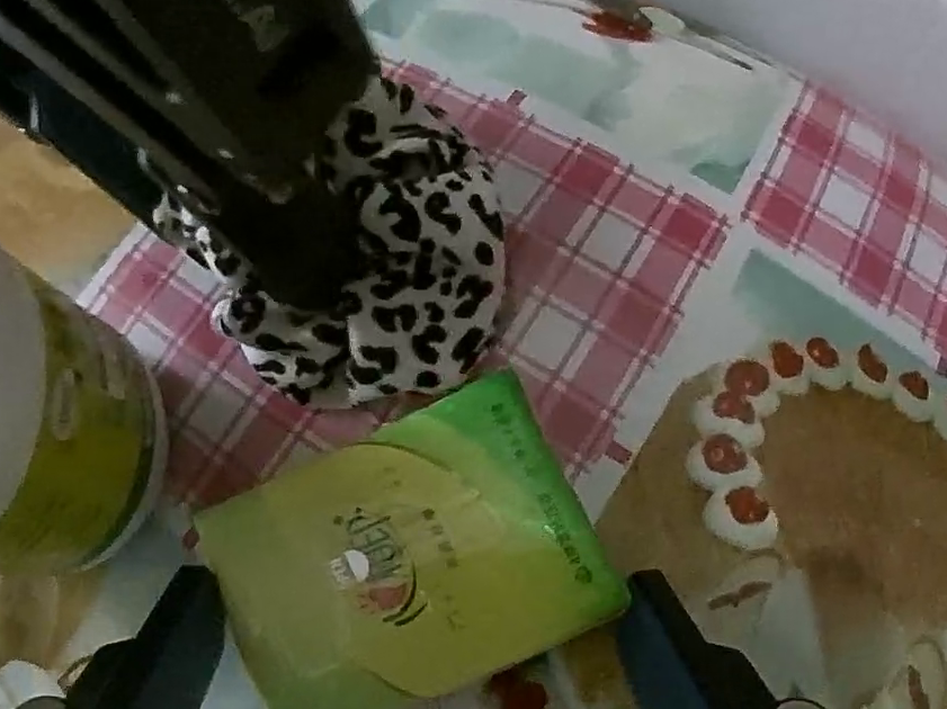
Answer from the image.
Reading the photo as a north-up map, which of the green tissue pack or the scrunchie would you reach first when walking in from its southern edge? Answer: the green tissue pack
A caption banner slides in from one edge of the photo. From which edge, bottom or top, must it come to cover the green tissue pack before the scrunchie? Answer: bottom
